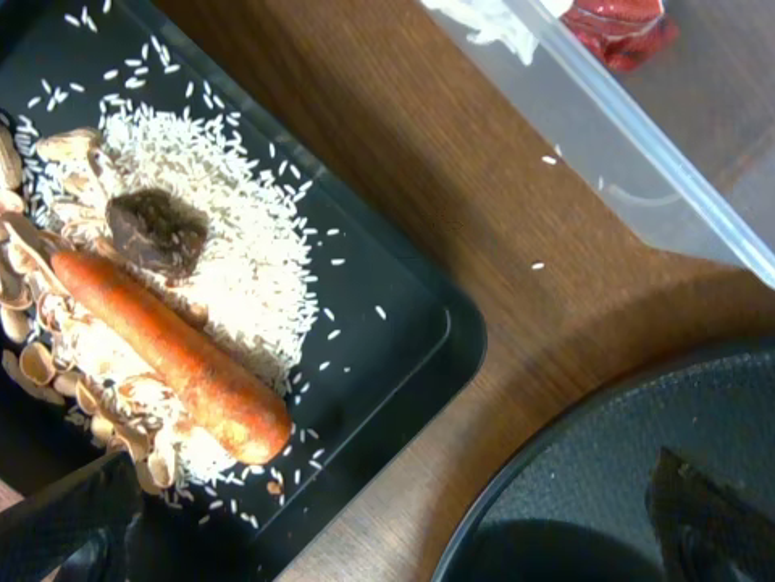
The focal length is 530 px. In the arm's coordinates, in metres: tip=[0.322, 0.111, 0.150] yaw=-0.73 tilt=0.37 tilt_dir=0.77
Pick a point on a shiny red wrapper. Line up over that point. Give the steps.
Shiny red wrapper: pixel (619, 29)
Going straight down, the gripper lands at: (387, 332)
Error right in the picture ≈ 0.093 m
Error up in the picture ≈ 0.130 m
Picture right, in the arm's axes = (cos(yaw), sin(yaw)) = (cos(-0.73), sin(-0.73)) = (0.745, -0.667)
Picture up, in the arm's axes = (-sin(yaw), cos(yaw)) = (0.667, 0.745)
Move = error right × picture right + error up × picture up = 0.093 × (0.745, -0.667) + 0.130 × (0.667, 0.745) = (0.156, 0.035) m
New position = tip + move = (0.322, 0.111) + (0.156, 0.035) = (0.478, 0.146) m
Length of the move = √(0.156² + 0.035²) = 0.160 m
Lined up to begin with (within 0.02 m)? 0.160 ≥ 0.02, so no
